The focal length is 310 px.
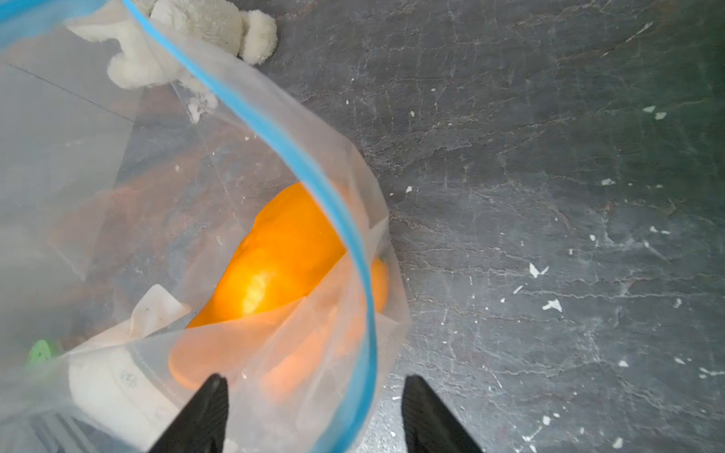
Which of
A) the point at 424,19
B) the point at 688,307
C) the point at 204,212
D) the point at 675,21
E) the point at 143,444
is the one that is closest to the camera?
the point at 143,444

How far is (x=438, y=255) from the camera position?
0.924ft

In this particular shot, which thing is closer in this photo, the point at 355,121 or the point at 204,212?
the point at 355,121

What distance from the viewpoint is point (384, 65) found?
32.3 cm

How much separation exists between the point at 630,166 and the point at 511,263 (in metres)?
0.099

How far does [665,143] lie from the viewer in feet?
0.796

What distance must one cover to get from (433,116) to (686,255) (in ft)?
0.623

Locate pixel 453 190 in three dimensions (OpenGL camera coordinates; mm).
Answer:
(76, 30, -284)

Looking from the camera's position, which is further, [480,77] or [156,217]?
[156,217]

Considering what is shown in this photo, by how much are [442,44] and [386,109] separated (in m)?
0.075

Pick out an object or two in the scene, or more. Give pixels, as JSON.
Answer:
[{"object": "zipper", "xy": [326, 205]}]

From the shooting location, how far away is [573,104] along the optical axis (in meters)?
0.263

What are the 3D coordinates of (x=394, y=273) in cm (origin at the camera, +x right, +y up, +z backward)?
(2.5, -3.8, -29.0)

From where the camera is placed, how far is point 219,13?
0.330 metres

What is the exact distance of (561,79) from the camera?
26.8 centimetres

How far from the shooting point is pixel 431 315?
277 mm

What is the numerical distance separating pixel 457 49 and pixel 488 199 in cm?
13.5

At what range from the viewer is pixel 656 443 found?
0.742 ft
